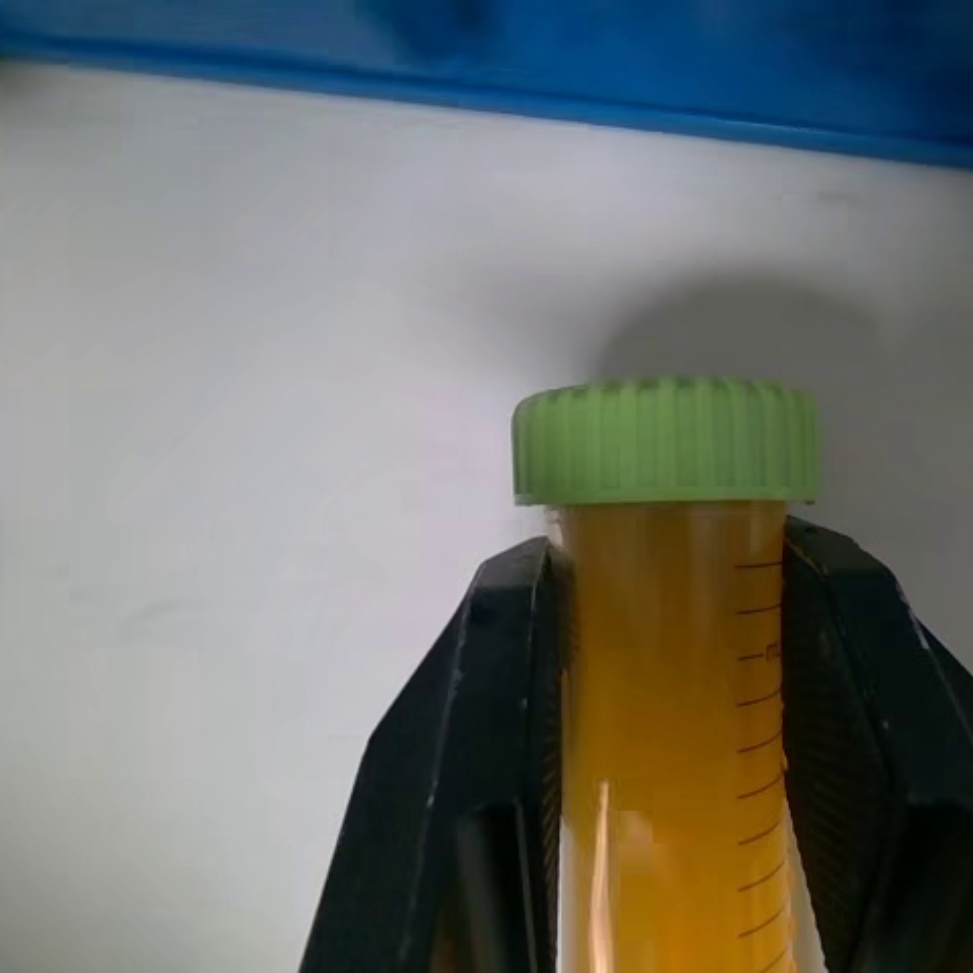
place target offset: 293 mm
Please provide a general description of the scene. A black two-jawed gripper holds a clear tube containing orange-yellow liquid, which is closed with a ribbed green cap. Dark graduation lines run along the right side of the tube. Behind it is a plain whitish surface, with a blue object or edge along the top of the view.
What does the green cap located at (667,444) measure across (millimeters)? Around 12 mm
how long is the green cap located at (667,444) actually, not in the image
I need it in millimeters. Around 33 mm
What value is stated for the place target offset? The stated place target offset is 293 mm.
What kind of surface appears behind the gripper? A plain, whitish surface appears behind the gripper.
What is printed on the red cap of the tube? The cap is green rather than red, and no printing is visible on it.
